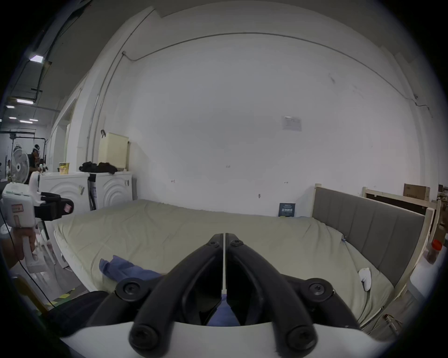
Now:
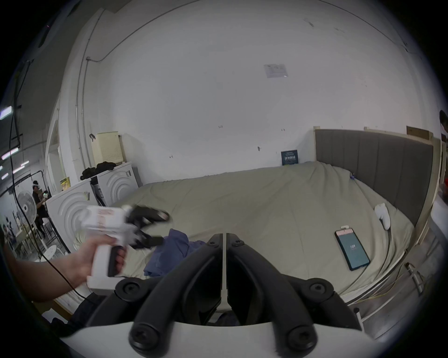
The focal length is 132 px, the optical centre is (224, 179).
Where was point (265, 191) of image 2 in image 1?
[259, 241]
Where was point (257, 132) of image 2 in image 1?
[261, 180]
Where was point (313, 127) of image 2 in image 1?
[314, 184]
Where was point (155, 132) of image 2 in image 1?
[164, 152]
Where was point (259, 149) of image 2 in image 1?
[259, 196]
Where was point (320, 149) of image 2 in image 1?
[318, 206]
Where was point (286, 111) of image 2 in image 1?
[292, 165]
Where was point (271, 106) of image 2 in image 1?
[280, 157]
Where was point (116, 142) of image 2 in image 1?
[123, 147]
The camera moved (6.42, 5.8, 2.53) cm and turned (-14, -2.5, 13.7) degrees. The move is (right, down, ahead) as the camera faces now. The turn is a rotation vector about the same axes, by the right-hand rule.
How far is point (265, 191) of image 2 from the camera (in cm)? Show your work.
Same point in image 1: (259, 241)
Lens distortion: too large to triangulate
Estimated depth ≈ 74.1 cm
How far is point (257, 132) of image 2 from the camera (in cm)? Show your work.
Same point in image 1: (261, 180)
Lens distortion: small
Corrected for the turn = (261, 180) rotated by (14, 2.5, -13.7) degrees = (264, 137)
Disparity in x = 264 - 257 = 7 px, too small to triangulate
Estimated depth ≈ 122.8 cm
